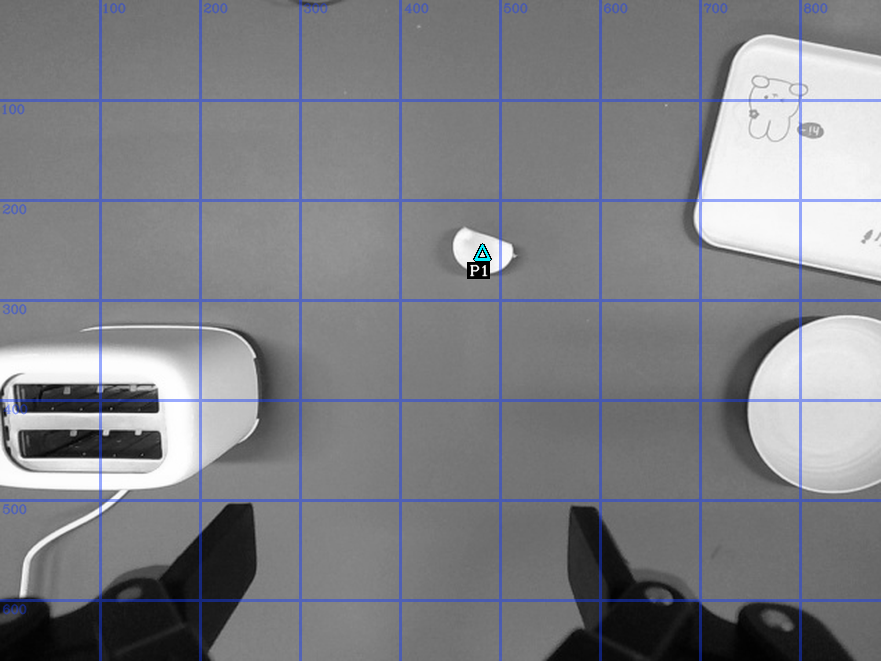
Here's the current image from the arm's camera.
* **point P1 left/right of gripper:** Right.
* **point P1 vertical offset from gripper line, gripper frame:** 11.5 centimetres up.
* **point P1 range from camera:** 55.8 centimetres.
